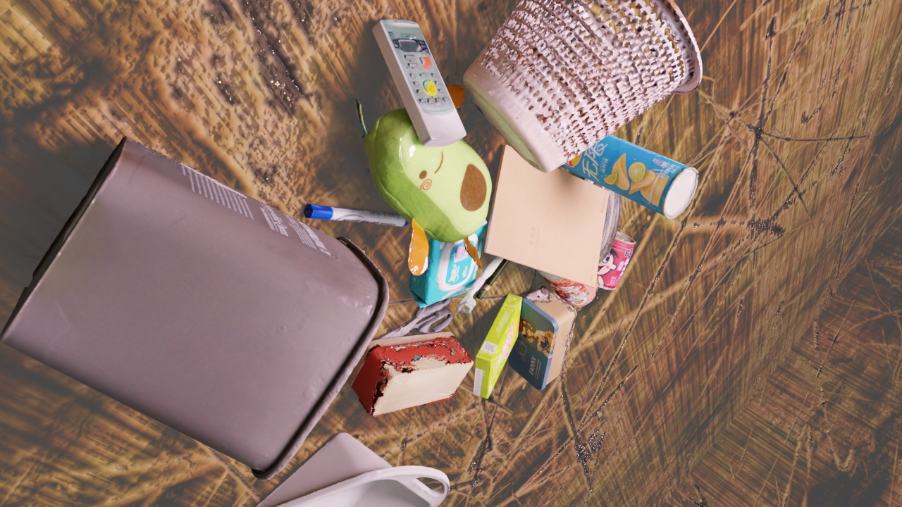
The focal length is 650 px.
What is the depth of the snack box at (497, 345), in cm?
101.0
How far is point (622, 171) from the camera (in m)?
0.832
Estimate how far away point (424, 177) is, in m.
0.682
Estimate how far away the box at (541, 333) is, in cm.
109.8
